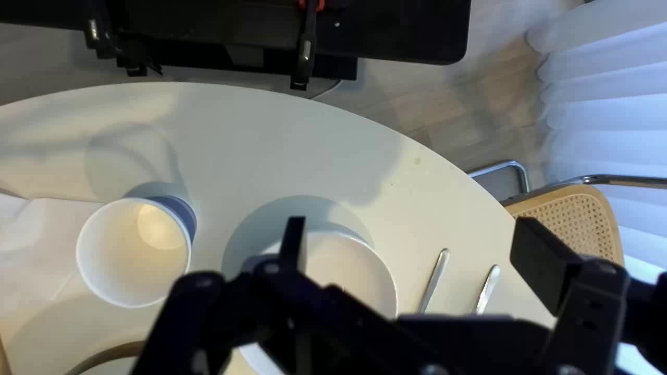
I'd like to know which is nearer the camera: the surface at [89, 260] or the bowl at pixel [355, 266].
the surface at [89, 260]
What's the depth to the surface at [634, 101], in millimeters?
Approximately 1004 millimeters.
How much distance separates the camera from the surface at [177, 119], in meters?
It's 0.402 meters away.
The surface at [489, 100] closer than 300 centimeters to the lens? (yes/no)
yes
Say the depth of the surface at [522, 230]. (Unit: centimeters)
It's roughly 15.0 centimeters from the lens.
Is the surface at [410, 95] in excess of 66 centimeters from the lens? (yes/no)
yes
